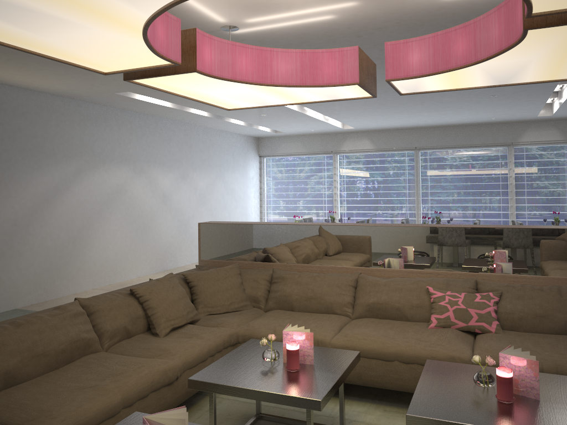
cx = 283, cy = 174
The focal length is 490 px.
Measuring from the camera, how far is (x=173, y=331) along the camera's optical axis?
3116 mm

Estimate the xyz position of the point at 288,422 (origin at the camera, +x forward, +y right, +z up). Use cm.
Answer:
(269, 3, -136)

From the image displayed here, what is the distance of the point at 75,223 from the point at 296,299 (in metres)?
3.91

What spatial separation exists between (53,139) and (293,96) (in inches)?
159

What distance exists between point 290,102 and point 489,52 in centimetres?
146

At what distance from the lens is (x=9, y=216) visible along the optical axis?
5449 mm

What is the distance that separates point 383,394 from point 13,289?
4.37 meters

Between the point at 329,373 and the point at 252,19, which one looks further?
the point at 252,19

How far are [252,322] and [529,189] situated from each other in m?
7.70

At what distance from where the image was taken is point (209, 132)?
30.8 ft

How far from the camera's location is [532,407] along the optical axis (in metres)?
1.94

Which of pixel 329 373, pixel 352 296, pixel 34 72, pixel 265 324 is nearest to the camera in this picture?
pixel 329 373

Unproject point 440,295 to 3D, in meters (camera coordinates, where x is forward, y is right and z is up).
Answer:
(3.15, 1.01, -0.78)

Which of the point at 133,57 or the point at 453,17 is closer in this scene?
the point at 133,57

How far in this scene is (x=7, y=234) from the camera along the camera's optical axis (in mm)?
5420

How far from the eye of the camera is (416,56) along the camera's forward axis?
2699 mm

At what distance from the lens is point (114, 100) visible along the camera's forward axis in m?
6.45

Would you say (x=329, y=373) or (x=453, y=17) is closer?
(x=329, y=373)

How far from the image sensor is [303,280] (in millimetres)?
3620

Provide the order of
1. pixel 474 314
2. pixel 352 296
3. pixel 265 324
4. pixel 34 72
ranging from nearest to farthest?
pixel 474 314
pixel 265 324
pixel 352 296
pixel 34 72

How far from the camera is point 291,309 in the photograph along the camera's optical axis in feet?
11.7

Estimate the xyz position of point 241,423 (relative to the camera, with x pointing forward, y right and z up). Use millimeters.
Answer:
(2705, -231, -1380)

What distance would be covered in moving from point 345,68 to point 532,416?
1.94 meters
